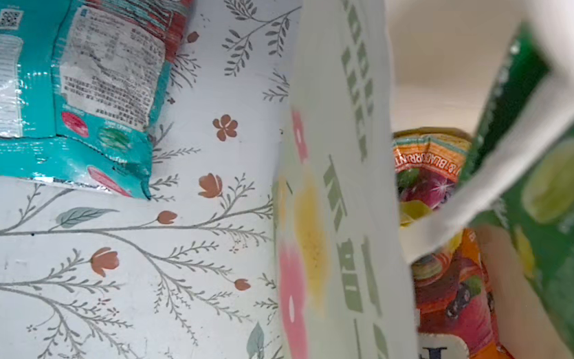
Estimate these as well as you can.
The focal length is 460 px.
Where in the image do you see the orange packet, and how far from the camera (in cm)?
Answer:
[454, 328], 23.2 centimeters
